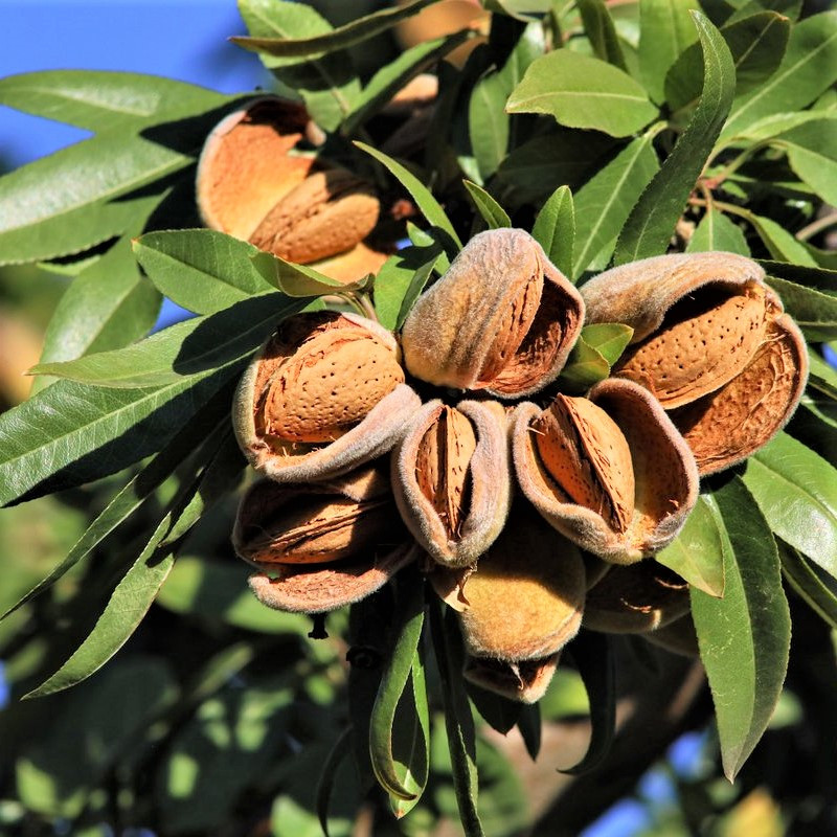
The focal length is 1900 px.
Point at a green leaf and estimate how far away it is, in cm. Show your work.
Location: (743, 628)
Endpoints: (730, 781), (739, 479)
Apparent size = sqrt((739 - 730)^2 + (781 - 479)^2) = 302 px
Actual size ≈ 6.5 cm
Distance from the camera = focal length * actual size / apparent size = 1900 * 6.5 / 302 = 40.9 cm
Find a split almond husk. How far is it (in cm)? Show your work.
Location: (707, 348)
Endpoints: (634, 263), (776, 432)
Apparent size = sqrt((776 - 634)^2 + (432 - 263)^2) = 221 px
Actual size ≈ 4.5 cm
Distance from the camera = focal length * actual size / apparent size = 1900 * 4.5 / 221 = 38.7 cm
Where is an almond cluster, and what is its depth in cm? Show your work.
Location: (499, 433)
Endpoints: (235, 429), (771, 433)
Apparent size = sqrt((771 - 235)^2 + (433 - 429)^2) = 536 px
Actual size ≈ 10.9 cm
Distance from the camera = focal length * actual size / apparent size = 1900 * 10.9 / 536 = 38.6 cm
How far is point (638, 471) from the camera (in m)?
0.386
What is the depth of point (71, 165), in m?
0.485
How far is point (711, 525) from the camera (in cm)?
39.9
